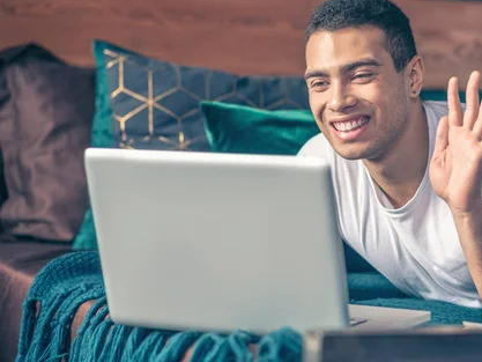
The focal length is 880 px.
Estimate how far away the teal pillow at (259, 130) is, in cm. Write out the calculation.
Edge pixels: (203, 120), (320, 131)
Actual span ~ 30.3 cm
Apparent span = sqrt((320 - 203)**2 + (131 - 120)**2) = 118 px
Depth = focal length * actual span / apparent span = 880 * 30.3 / 118 = 226.0 cm
